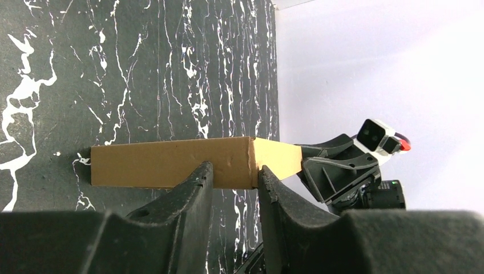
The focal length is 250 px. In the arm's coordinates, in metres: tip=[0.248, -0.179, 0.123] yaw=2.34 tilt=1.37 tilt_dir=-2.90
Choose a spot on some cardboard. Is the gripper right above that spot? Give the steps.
Cardboard: pixel (145, 165)
Going straight down, the gripper lands at: (229, 168)
Gap right in the picture ≈ -0.003 m
Gap up in the picture ≈ 0.001 m
Picture right, in the arm's axes = (cos(yaw), sin(yaw)) = (cos(2.34), sin(2.34)) = (-0.696, 0.718)
Picture up, in the arm's axes = (-sin(yaw), cos(yaw)) = (-0.718, -0.696)
Move = gap right × picture right + gap up × picture up = -0.003 × (-0.696, 0.718) + 0.001 × (-0.718, -0.696) = (0.001, -0.003) m
Goal = tip + move = (0.248, -0.179) + (0.001, -0.003) = (0.249, -0.182) m
Length of the move = √(0.001² + (-0.003)²) = 0.003 m
Lined up (within 0.02 m)? 0.003 < 0.02, so yes
